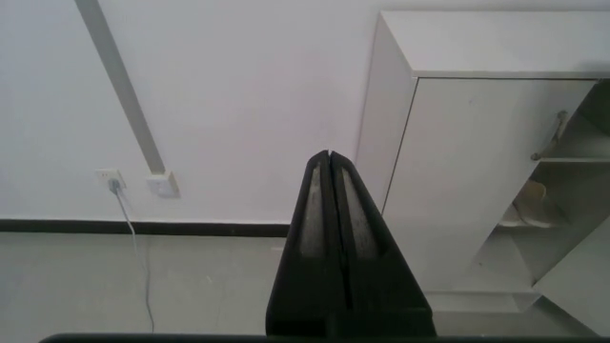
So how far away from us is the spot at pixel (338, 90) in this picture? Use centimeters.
The camera is 80.3 centimeters from the spot at pixel (338, 90).

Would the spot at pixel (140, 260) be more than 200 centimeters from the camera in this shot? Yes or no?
No

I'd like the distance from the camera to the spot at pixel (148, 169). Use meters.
I'd say 1.000 meters.

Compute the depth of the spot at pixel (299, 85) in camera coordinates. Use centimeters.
Roughly 79.6 centimeters.

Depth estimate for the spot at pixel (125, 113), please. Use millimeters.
Somewhere near 845 millimeters.

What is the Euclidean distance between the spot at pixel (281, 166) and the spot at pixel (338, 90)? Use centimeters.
I'd say 31.0 centimeters.

